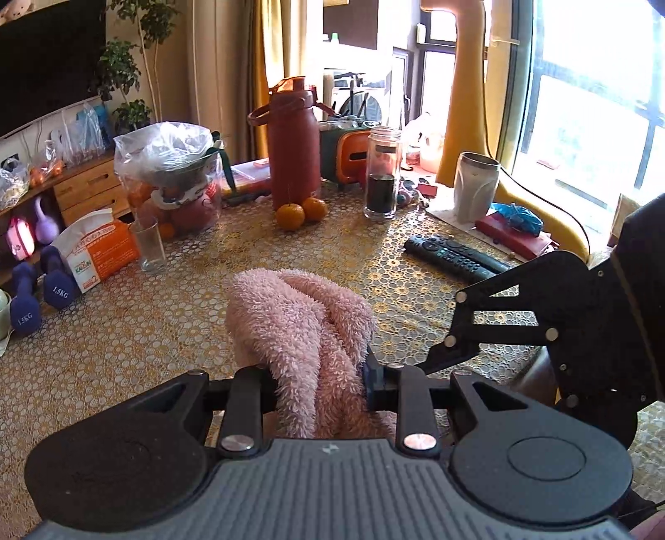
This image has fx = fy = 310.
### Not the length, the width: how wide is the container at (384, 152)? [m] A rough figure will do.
roughly 0.06 m

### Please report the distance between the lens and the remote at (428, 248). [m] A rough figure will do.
roughly 0.48 m

